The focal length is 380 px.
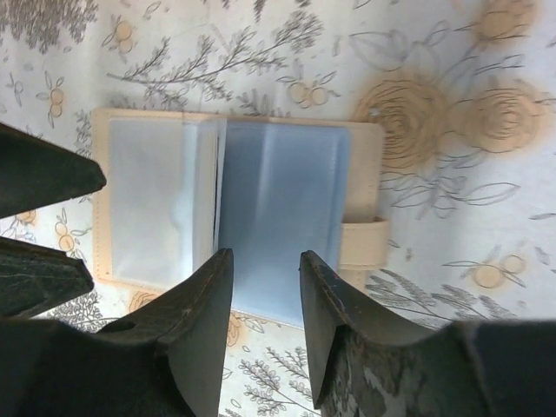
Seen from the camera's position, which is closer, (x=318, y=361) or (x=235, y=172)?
(x=318, y=361)

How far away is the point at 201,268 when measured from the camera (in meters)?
0.120

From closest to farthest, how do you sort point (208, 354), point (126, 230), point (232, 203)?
1. point (208, 354)
2. point (232, 203)
3. point (126, 230)

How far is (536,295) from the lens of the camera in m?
0.161

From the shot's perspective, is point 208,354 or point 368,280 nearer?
point 208,354

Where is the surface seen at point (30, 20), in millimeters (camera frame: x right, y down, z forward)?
(-148, -112, 219)

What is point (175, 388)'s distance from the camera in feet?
0.201

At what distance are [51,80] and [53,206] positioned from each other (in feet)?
0.254

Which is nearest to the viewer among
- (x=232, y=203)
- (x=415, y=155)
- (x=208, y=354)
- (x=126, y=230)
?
(x=208, y=354)

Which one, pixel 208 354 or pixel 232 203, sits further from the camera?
pixel 232 203

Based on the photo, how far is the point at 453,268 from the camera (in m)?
0.170

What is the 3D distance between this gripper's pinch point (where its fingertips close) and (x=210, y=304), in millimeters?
56

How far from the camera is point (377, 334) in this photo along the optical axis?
0.069m

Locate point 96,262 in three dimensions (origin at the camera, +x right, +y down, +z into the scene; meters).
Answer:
(-0.113, 0.034, 0.230)

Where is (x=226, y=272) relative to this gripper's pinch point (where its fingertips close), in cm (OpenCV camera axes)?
(-1.2, 0.1, -2.3)

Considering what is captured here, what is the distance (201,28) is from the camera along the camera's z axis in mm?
188

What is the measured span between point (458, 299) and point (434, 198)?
0.047 meters

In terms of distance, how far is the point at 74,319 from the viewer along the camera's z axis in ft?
0.802

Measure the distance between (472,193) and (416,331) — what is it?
110 millimetres

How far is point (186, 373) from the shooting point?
0.225ft

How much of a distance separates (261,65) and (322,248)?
3.65 inches

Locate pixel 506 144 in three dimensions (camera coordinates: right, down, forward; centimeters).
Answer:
(9.4, -2.6, 15.7)

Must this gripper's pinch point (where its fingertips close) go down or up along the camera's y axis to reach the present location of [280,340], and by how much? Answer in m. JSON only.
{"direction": "down", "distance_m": 0.051}

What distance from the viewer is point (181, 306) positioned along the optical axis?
0.088 meters

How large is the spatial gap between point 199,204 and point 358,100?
0.314 ft

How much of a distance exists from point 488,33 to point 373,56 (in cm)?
4.5

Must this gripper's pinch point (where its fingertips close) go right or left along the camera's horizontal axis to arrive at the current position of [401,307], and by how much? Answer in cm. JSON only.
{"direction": "right", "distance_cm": 6.4}
